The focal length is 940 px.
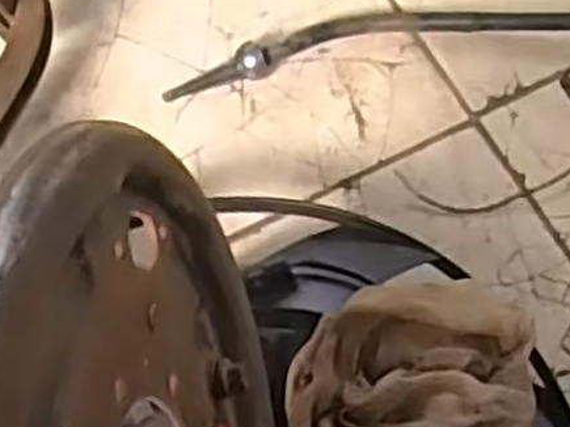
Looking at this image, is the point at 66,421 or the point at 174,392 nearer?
the point at 66,421

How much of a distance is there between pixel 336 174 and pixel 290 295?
0.441 ft

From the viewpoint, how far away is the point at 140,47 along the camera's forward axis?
32.46 inches

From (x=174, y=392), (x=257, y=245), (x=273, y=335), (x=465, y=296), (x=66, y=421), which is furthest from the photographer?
(x=257, y=245)

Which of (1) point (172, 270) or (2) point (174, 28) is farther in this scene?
(2) point (174, 28)

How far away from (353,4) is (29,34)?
265mm

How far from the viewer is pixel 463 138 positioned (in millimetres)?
750

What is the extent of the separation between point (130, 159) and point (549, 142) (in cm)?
46.9

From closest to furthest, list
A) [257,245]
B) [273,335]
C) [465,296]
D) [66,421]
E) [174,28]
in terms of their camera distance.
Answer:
[66,421]
[465,296]
[273,335]
[257,245]
[174,28]

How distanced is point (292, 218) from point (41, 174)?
0.45 metres

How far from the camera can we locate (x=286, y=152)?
768mm

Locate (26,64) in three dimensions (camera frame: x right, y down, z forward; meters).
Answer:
(-0.196, -0.114, 0.751)

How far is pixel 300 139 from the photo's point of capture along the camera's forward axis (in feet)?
2.53

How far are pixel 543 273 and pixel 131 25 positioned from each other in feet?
1.35

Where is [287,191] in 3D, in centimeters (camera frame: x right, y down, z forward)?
(0.3, -1.7, 75.4)

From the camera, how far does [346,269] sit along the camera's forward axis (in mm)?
662

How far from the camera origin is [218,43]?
0.82 m

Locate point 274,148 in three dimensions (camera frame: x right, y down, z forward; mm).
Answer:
(-7, -53, 770)

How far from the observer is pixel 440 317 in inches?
22.00

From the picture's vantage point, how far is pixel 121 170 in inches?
14.04

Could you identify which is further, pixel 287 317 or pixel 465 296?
pixel 287 317

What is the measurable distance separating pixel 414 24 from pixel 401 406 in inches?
14.92

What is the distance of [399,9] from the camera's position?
806mm
